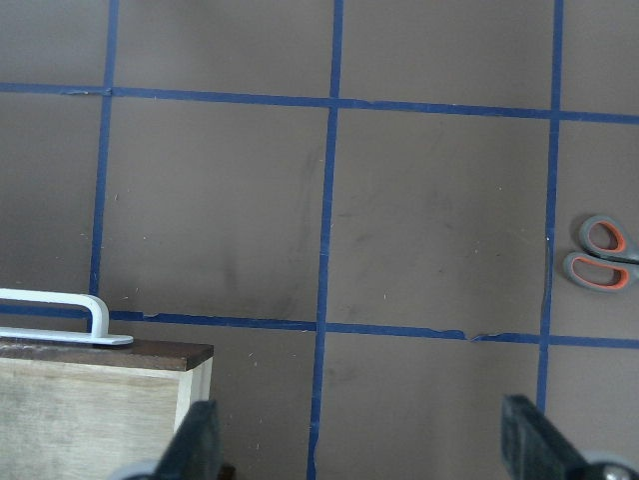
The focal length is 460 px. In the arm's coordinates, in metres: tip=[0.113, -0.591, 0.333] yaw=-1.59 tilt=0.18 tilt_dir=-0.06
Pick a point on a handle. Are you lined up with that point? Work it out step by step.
Handle: at (624, 252)
Going straight down, the gripper lands at: (334, 318)
Gap right in the picture ~ 0.306 m
Gap up in the picture ~ 0.065 m
Picture right, in the arm's axes = (cos(yaw), sin(yaw)) = (cos(-1.59), sin(-1.59)) = (-0.019, -1.000)
Picture up, in the arm's axes = (-sin(yaw), cos(yaw)) = (1.000, -0.019)
Move = gap right * picture right + gap up * picture up = 0.306 * (-0.019, -1.000) + 0.065 * (1.000, -0.019) = (0.059, -0.307) m
Goal = tip + move = (0.113, -0.591) + (0.059, -0.307) = (0.172, -0.898) m
Length of the move = sqrt(0.059**2 + (-0.307)**2) = 0.313 m
Lined up (within 0.02 m)? 0.313 >= 0.02, so no
